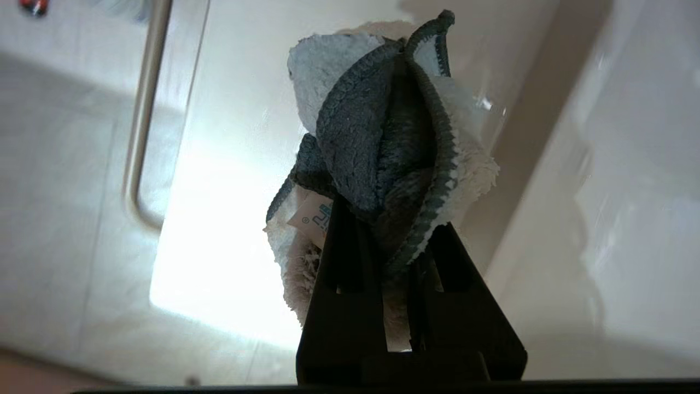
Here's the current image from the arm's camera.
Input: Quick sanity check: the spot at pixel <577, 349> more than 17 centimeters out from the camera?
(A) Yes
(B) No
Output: (A) Yes
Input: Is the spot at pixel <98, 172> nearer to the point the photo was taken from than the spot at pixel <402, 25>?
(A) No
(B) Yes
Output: (A) No
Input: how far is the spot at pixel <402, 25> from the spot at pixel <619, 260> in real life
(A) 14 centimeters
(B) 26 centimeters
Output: (B) 26 centimeters
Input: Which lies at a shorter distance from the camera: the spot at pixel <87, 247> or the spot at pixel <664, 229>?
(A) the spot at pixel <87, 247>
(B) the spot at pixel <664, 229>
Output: (B) the spot at pixel <664, 229>
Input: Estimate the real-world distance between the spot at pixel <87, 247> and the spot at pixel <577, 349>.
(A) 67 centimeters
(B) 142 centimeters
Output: (B) 142 centimeters
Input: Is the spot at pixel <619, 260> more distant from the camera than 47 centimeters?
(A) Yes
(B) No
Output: (B) No
